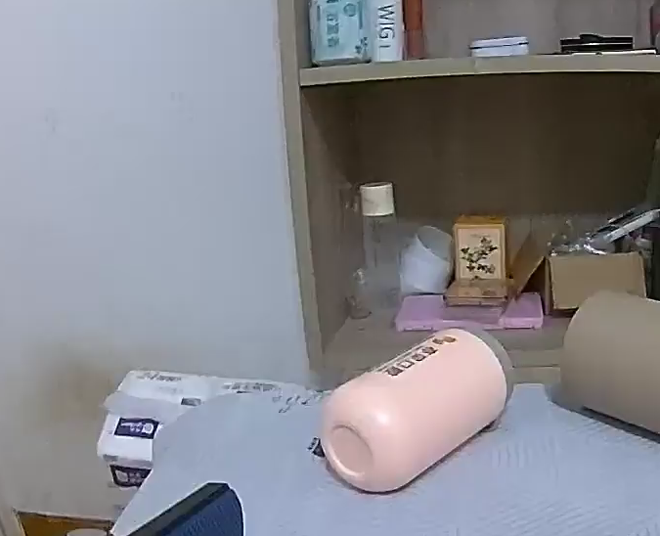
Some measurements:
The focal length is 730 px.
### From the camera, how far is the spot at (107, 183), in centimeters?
122.0 cm

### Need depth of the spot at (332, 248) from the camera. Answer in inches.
34.0 in

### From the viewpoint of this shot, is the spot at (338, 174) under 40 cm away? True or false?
False

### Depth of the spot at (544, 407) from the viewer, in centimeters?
44.4 cm

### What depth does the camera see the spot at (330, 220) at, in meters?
0.856 m

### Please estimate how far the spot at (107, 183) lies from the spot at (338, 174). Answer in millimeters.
513 mm

